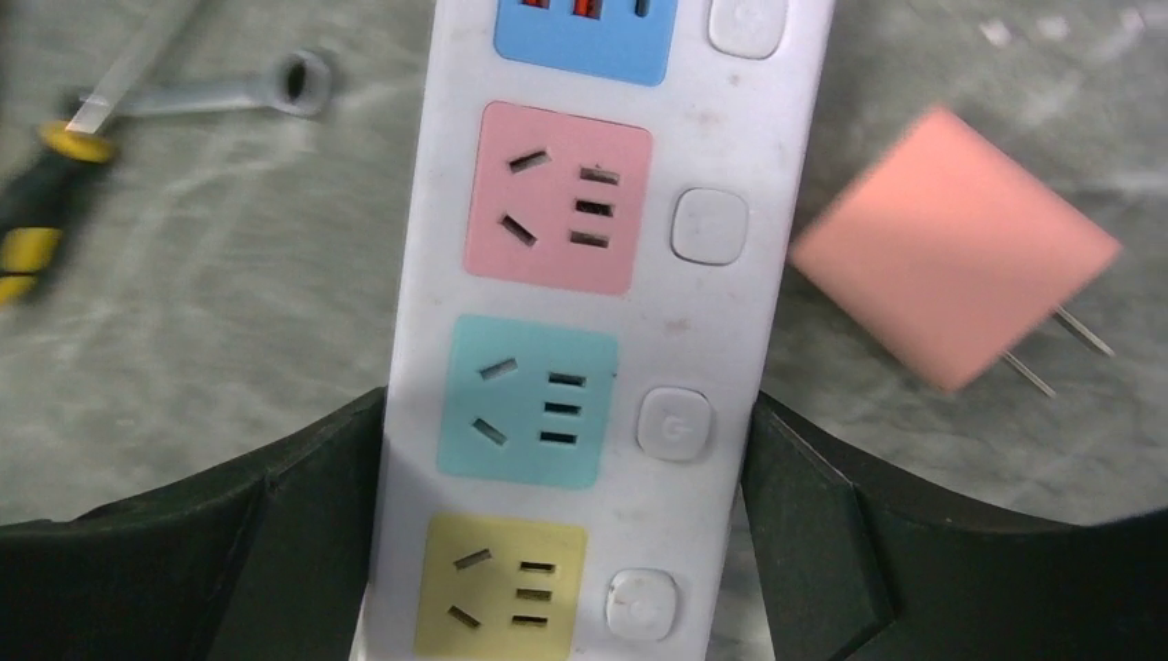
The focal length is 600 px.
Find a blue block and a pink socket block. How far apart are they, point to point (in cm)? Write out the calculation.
Blue block: pixel (533, 371), depth ≈ 12.2 cm
Pink socket block: pixel (561, 171), depth ≈ 11.8 cm
Offset in the image plane ≈ 4.0 cm
Depth offset = 12.2 - 11.8 = 0.4 cm
Distance = √(offset in the image plane² + depth offset²) = √(4.0² + 0.4²) = 4.0 cm
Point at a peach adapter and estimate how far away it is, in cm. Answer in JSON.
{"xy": [951, 254], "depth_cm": 11.3}
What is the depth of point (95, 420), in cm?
25.5
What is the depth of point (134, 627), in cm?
6.2
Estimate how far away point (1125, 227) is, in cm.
12.5
